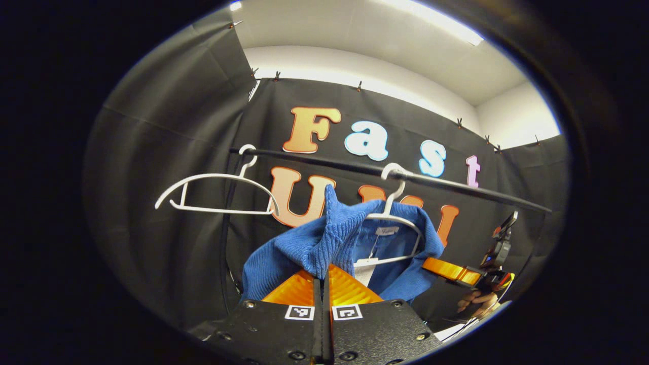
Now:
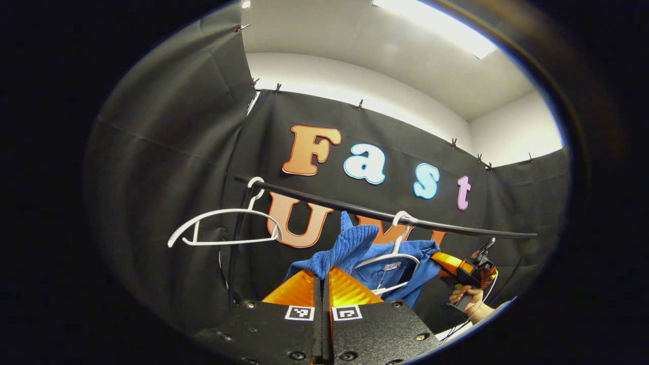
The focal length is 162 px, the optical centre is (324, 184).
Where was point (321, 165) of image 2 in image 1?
[321, 143]
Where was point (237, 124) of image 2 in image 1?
[238, 110]
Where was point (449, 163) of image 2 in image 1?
[456, 142]
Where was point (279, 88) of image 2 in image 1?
[278, 75]
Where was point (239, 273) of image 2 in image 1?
[242, 258]
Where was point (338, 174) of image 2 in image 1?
[339, 151]
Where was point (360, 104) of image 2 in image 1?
[359, 85]
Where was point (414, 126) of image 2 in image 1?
[416, 105]
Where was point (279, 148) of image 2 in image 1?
[280, 130]
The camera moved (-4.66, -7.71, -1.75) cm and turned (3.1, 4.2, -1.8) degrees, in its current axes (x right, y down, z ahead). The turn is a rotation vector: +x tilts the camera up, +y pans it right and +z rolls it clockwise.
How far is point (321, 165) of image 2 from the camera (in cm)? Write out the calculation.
Same point in image 1: (321, 143)
Lens distortion: too large to triangulate
Estimated depth: about 78.0 cm
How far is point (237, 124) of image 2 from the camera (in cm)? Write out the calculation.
Same point in image 1: (238, 110)
Lens distortion: too large to triangulate
Estimated depth: about 76.4 cm
